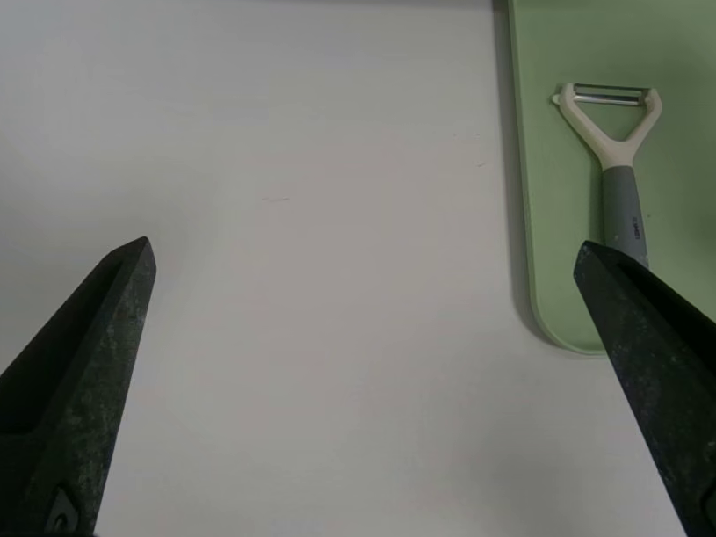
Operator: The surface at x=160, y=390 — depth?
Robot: about 30.1 centimetres
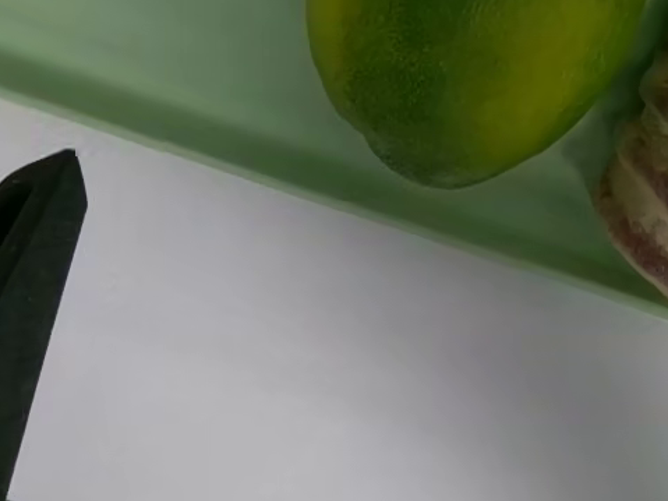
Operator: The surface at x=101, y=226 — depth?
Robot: about 24.2 centimetres
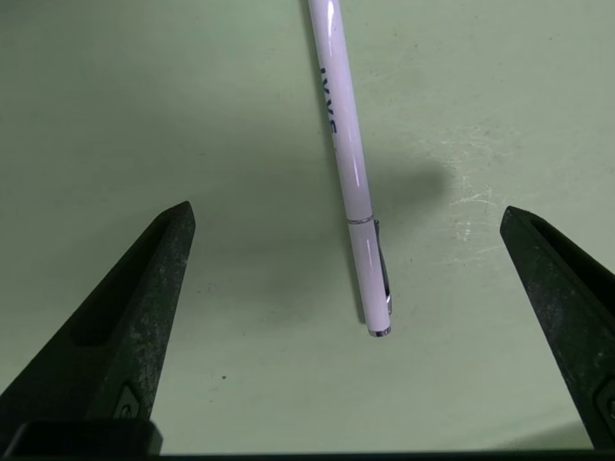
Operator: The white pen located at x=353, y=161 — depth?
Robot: about 13.8 centimetres
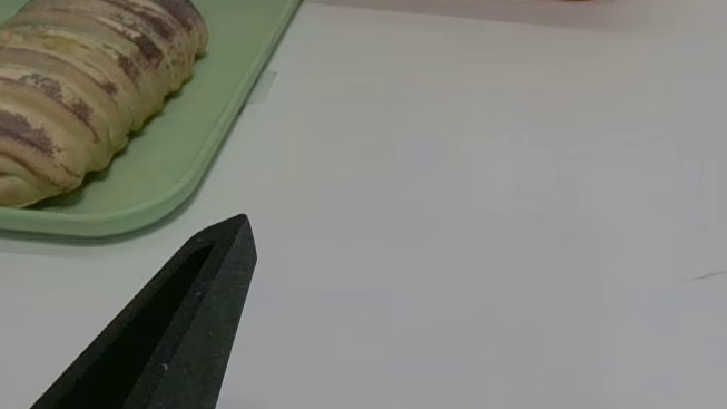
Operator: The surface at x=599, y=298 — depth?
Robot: about 25.0 centimetres
